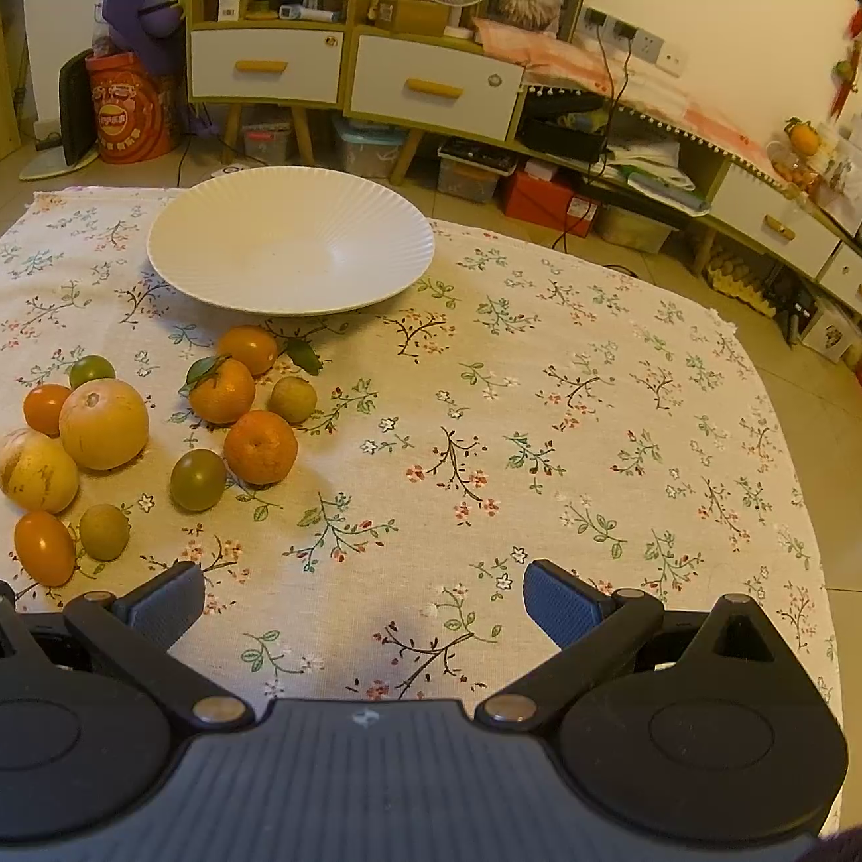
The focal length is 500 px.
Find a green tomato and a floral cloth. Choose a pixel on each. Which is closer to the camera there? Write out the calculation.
Green tomato: pixel (196, 483), depth ≈ 23.3 cm
Floral cloth: pixel (535, 402), depth ≈ 30.6 cm
Comparison: 23.3 < 30.6
Answer: green tomato
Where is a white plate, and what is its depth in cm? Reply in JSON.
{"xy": [262, 241], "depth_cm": 36.9}
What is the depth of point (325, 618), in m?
0.217
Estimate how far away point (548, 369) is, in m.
0.329
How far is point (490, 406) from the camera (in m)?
0.302
